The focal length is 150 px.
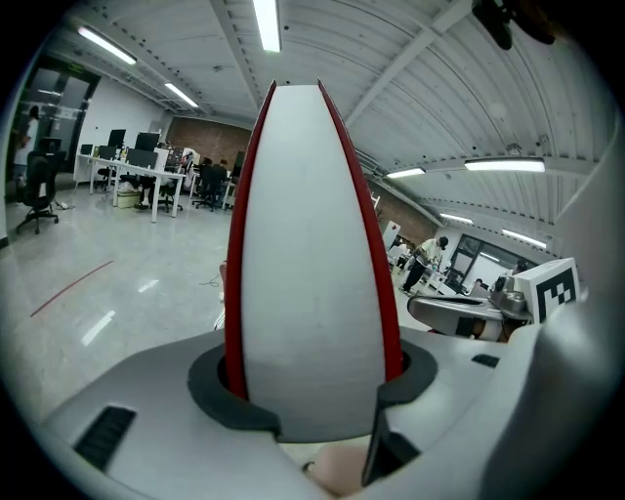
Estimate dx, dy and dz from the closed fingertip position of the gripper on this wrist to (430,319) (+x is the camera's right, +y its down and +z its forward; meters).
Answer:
(0.117, 0.021, 0.013)

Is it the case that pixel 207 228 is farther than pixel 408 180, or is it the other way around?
pixel 408 180

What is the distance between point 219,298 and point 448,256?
6.51 m

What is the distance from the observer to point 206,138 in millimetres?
3258

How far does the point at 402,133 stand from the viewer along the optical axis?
202.9cm

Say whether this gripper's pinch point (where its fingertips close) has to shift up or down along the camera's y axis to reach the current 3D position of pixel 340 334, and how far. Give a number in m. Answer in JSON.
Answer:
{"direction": "up", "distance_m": 0.023}

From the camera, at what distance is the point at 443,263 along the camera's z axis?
14.026ft

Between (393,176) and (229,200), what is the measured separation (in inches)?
179.93

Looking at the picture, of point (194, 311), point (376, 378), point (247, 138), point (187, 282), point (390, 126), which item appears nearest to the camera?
point (376, 378)

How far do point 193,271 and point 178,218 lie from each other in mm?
1610

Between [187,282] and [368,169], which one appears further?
[368,169]

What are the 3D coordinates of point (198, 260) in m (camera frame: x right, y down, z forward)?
(-1.256, 0.117, 1.382)

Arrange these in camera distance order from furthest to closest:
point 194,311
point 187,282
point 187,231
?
1. point 187,231
2. point 187,282
3. point 194,311

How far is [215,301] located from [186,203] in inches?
126.07

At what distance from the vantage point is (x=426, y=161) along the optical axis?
2.46m

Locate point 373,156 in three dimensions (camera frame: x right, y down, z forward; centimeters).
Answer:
(162.8, -250.4, 340.8)

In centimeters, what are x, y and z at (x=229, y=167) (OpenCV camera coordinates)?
(-250.9, -246.6, 372.2)

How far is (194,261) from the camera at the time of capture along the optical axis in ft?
4.38

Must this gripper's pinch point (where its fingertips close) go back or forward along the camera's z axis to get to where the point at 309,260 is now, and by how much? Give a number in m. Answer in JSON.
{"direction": "back", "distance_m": 0.057}

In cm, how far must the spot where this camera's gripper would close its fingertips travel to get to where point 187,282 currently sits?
145.8

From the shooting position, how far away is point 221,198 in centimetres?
349.8

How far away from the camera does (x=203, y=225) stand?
221.3cm

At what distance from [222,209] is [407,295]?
522.7 cm

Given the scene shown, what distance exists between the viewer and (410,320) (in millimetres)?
2009

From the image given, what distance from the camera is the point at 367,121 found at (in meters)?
2.14

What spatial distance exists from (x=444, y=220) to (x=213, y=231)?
754.5 cm

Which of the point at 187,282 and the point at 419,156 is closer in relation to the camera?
the point at 187,282
